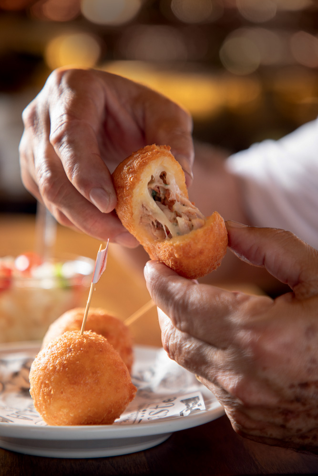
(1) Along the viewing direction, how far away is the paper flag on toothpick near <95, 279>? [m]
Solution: about 0.38 m
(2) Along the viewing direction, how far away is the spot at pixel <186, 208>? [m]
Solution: about 0.37 m
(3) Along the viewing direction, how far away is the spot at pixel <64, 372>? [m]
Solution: about 0.36 m
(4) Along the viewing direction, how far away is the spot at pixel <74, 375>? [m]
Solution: about 0.36 m
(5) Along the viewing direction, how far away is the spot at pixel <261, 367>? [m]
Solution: about 0.31 m
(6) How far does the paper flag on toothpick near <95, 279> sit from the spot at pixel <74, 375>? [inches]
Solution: about 2 in
